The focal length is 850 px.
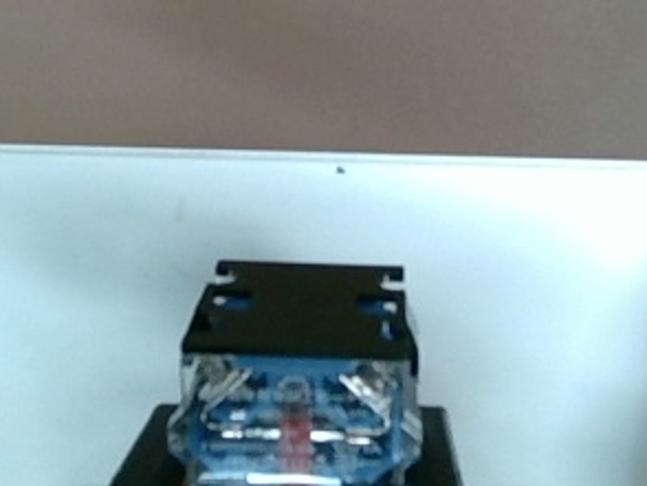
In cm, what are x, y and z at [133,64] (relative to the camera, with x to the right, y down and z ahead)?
(-10.8, -10.2, 48.0)

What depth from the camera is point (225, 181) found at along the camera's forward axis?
10.05 inches

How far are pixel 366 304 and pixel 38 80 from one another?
40.7 centimetres

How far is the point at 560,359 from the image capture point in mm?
243

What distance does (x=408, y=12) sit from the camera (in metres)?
0.438

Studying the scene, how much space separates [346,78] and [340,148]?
38 millimetres

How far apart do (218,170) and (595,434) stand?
13.2cm

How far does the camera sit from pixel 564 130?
426 millimetres

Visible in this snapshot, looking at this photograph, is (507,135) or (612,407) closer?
(612,407)

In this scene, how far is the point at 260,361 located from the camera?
4.99 inches

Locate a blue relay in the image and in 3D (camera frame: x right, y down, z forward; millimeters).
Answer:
(293,432), at (-4, 27, 127)

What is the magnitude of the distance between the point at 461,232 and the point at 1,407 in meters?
0.171

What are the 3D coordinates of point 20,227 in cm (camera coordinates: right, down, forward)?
(-9.8, -0.6, 28.2)

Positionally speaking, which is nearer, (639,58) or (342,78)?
(639,58)

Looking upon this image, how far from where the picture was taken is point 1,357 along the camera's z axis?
0.977 ft

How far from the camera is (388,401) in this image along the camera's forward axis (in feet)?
0.416

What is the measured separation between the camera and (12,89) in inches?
19.69

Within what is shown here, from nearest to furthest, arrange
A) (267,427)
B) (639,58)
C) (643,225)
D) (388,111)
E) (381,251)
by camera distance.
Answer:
(267,427) < (643,225) < (381,251) < (639,58) < (388,111)
